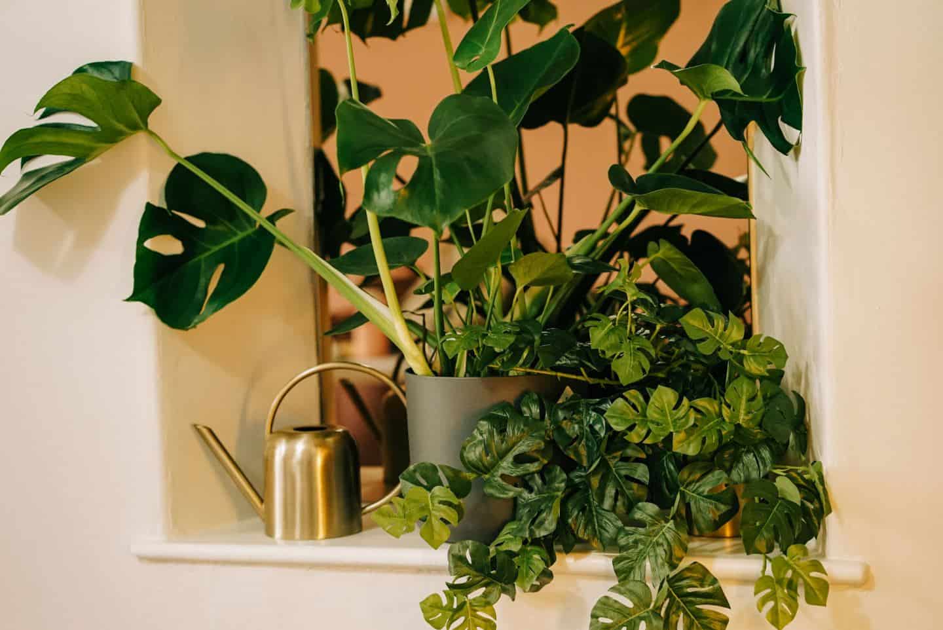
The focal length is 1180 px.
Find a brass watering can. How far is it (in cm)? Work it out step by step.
Location: (306, 473)
Edges: (286, 539), (340, 363)
Apparent size = √((340 - 286)² + (539 - 363)²) = 184 px
True size ≈ 25.5 cm
Depth = focal length × true size / apparent size = 1180 × 25.5 / 184 = 163.5 cm
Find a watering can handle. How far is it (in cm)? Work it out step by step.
Location: (329, 369)
Edges: (308, 369), (399, 492)
Apparent size = √((399 - 308)² + (492 - 369)²) = 153 px
True size ≈ 21.9 cm
Depth = focal length × true size / apparent size = 1180 × 21.9 / 153 = 168.9 cm
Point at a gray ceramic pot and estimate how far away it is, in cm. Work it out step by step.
Location: (456, 424)
Edges: (460, 379), (473, 539)
Apparent size = √((473 - 460)² + (539 - 379)²) = 161 px
True size ≈ 20.5 cm
Depth = focal length × true size / apparent size = 1180 × 20.5 / 161 = 150.2 cm
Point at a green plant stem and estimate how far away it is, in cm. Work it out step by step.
Location: (318, 265)
Edges: (148, 129), (431, 370)
Apparent size = √((431 - 148)² + (370 - 129)²) = 372 px
True size ≈ 50.1 cm
Depth = focal length × true size / apparent size = 1180 × 50.1 / 372 = 158.9 cm
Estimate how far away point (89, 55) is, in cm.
166.0
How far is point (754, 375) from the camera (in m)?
1.435
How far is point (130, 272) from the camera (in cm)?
165.1
